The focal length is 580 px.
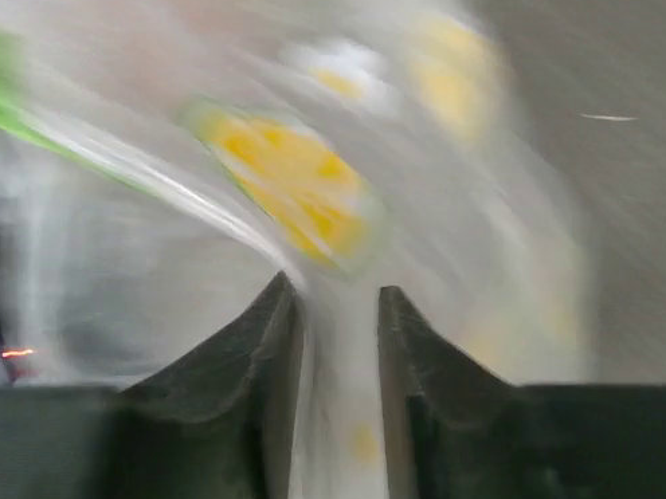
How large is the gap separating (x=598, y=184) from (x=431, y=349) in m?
0.342

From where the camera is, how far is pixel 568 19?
0.422m

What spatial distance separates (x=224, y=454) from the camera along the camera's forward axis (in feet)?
0.207

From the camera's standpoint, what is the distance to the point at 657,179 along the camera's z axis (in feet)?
1.248

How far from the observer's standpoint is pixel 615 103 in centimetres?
39.9

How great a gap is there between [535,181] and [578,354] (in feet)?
0.400

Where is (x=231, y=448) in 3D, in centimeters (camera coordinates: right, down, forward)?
(-1.1, 2.2, 6.6)

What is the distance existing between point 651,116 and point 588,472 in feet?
1.396

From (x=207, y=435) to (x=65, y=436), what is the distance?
2.1 cm

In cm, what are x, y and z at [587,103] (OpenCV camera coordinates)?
(18.2, -10.4, 40.5)

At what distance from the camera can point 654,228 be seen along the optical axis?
37.4cm

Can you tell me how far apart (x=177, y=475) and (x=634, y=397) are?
38 mm

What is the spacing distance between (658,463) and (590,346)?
0.375m

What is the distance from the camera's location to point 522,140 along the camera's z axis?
1.357 feet

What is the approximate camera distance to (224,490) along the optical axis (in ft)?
0.210

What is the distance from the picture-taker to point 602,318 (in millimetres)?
373

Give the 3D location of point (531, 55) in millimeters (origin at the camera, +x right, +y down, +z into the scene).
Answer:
(149, -146, 425)

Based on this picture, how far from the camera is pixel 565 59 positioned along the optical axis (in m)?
0.416
